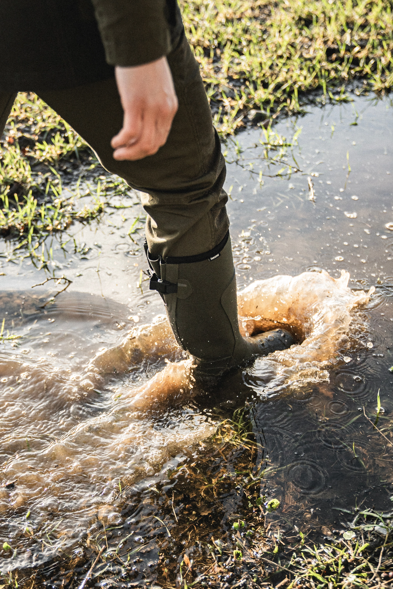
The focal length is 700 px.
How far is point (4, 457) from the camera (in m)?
1.530
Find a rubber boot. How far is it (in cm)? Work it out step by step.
Position in the image: (208, 310)
Edge pixels: (146, 244), (243, 363)
Apparent size = sqrt((243 - 146)^2 + (363 - 244)^2) = 154 px
Real size ≈ 33.0 cm
Distance = focal length * real size / apparent size = 700 * 33.0 / 154 = 150.0 cm
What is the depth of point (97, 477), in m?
1.482
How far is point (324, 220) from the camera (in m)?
2.136
